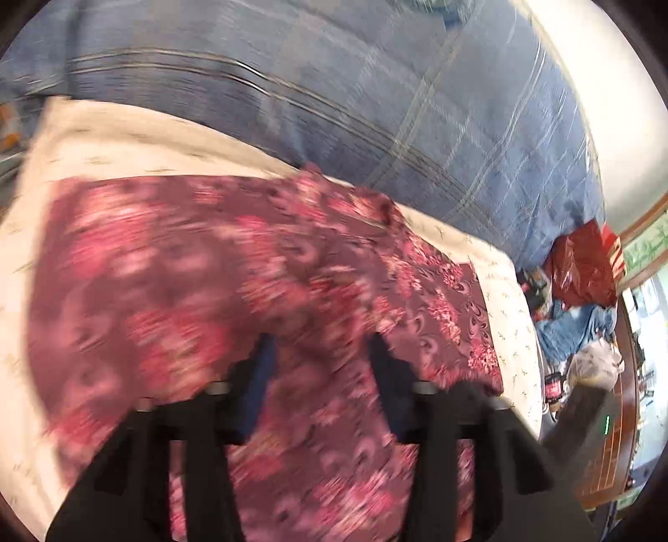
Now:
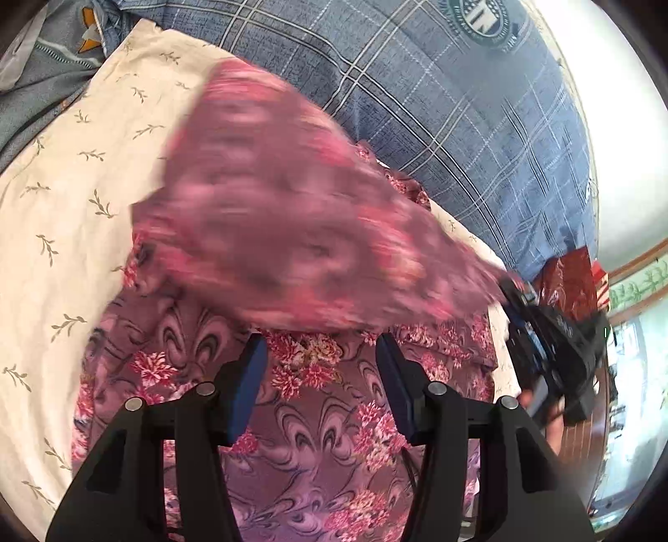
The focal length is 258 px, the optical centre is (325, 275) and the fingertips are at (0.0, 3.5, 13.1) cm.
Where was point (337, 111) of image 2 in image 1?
[273, 139]
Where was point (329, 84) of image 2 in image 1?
[254, 111]
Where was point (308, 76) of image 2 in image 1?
[229, 108]
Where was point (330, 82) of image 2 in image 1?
[255, 109]
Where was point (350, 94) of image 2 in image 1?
[282, 115]
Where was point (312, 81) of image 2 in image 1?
[235, 113]
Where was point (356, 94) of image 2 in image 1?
[289, 112]
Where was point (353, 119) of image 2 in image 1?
[294, 144]
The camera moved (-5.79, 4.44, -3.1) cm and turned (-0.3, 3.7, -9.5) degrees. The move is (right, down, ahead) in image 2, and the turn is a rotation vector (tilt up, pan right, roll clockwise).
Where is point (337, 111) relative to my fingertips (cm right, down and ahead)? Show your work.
Match in image 1: (273, 139)
Lens distortion: too large to triangulate
Estimated depth ≈ 25.7 cm
Right of the camera ≈ 1.4 cm
Down from the camera ≈ -19.1 cm
Offset = (right, down, depth) − fingertips = (1.4, -19.1, 25.7) − (0.0, 3.5, 13.1) = (1.4, -22.6, 12.6) cm
Between the fingers? no
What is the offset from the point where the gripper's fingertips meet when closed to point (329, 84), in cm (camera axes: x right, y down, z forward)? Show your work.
Match in image 1: (254, 111)
Lens distortion: too large to triangulate
Estimated depth ≈ 22.9 cm
Right of the camera ≈ 0.4 cm
Down from the camera ≈ -21.3 cm
Offset = (right, down, depth) − fingertips = (0.4, -21.3, 22.9) − (0.0, 3.5, 13.1) = (0.4, -24.8, 9.8) cm
Between the fingers? no
